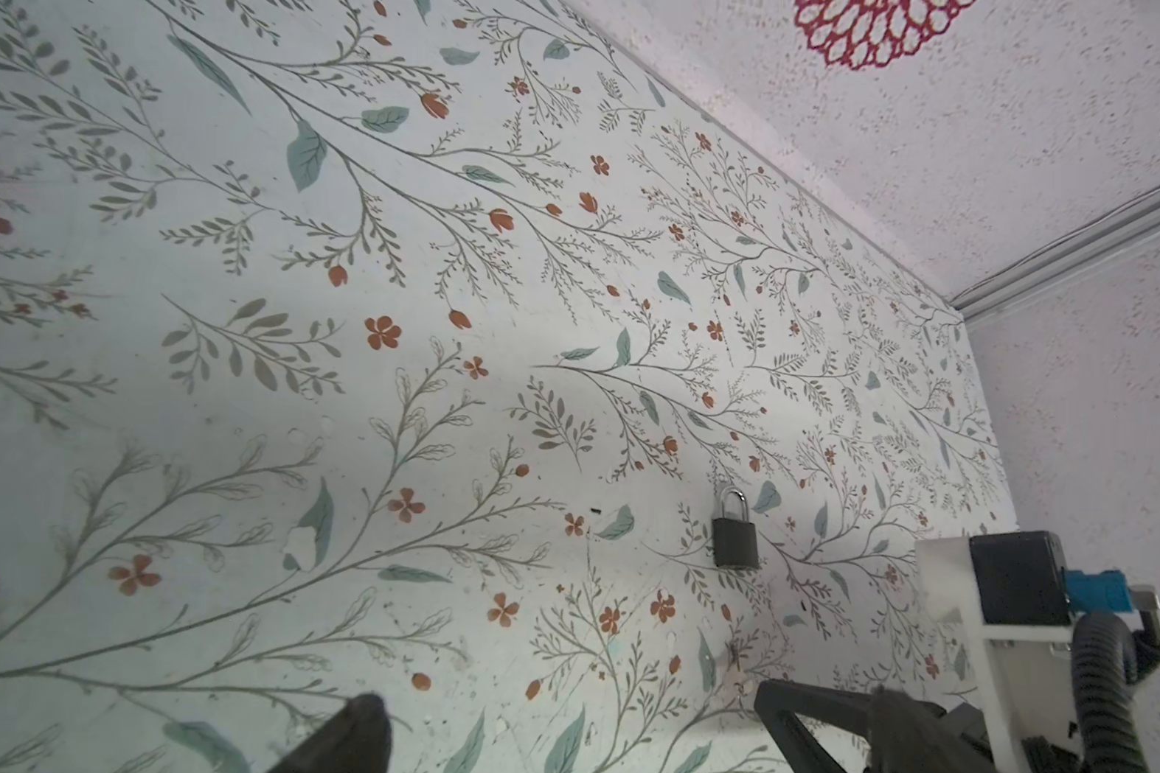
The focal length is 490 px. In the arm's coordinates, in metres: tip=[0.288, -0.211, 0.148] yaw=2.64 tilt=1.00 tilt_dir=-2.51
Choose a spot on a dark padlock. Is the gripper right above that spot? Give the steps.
Dark padlock: pixel (734, 532)
Going straight down, the gripper lands at: (435, 692)
Error right in the image ≈ 0.169 m
Error up in the image ≈ 0.080 m
Image right, in the arm's axes = (cos(yaw), sin(yaw)) = (cos(2.64), sin(2.64)) = (-0.877, 0.481)
Image up, in the arm's axes = (-sin(yaw), cos(yaw)) = (-0.481, -0.877)
Move = error right × image right + error up × image up = 0.169 × (-0.877, 0.481) + 0.080 × (-0.481, -0.877) = (-0.187, 0.011) m
Target = tip + move = (0.288, -0.211) + (-0.187, 0.011) = (0.101, -0.200) m
Distance to move = √((-0.187)² + 0.011²) = 0.187 m
Lined up (within 0.02 m)? 0.187 ≥ 0.02, so no
